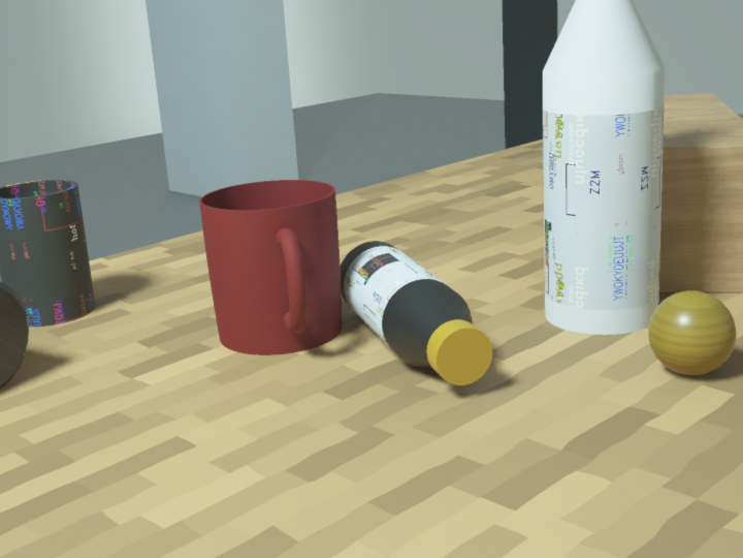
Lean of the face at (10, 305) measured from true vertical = 0°
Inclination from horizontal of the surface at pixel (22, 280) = 89°
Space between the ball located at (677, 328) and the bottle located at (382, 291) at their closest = 3 in
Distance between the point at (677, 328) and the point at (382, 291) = 6 in
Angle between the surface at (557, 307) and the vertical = 1°
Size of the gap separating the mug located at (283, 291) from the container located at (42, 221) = 4 in
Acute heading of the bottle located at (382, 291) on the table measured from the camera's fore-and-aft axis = 17°
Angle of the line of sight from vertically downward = 73°
